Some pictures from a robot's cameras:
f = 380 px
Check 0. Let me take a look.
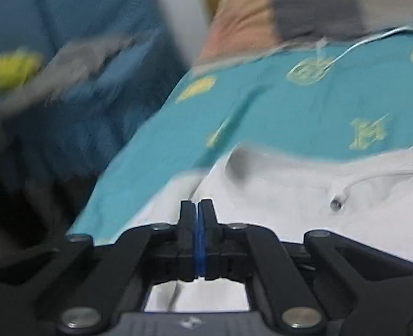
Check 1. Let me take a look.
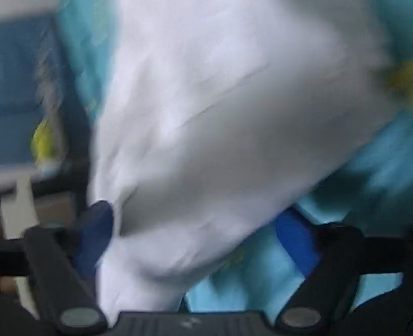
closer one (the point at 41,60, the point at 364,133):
the point at 364,133
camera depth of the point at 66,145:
1143 mm
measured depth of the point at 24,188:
883 mm
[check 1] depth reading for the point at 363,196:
142 mm
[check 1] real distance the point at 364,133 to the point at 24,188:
930 mm
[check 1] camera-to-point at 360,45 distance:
102 mm
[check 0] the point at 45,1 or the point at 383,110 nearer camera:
the point at 383,110
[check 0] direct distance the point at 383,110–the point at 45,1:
1095 mm
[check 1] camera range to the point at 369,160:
136 mm
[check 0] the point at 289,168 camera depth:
371 mm
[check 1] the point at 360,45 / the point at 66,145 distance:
1151 mm
